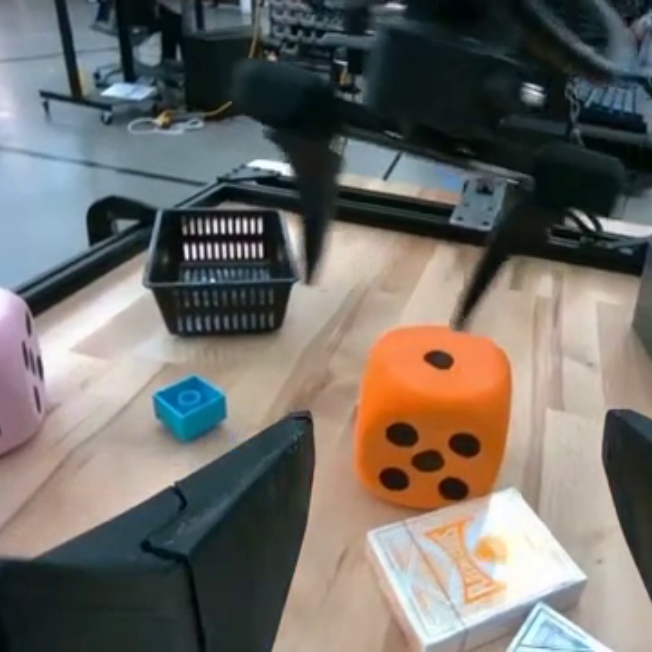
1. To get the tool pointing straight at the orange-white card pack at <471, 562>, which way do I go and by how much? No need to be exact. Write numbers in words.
nineteen millimetres to the right, one hundred fifty millimetres down
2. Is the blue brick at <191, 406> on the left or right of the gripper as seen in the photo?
left
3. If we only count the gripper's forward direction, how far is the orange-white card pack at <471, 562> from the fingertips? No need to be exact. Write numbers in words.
one hundred thirty-six millimetres
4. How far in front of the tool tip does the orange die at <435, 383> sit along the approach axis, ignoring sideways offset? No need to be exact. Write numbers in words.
one hundred eighty-two millimetres
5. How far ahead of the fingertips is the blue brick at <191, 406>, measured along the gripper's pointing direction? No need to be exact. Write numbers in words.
two hundred thirty-one millimetres
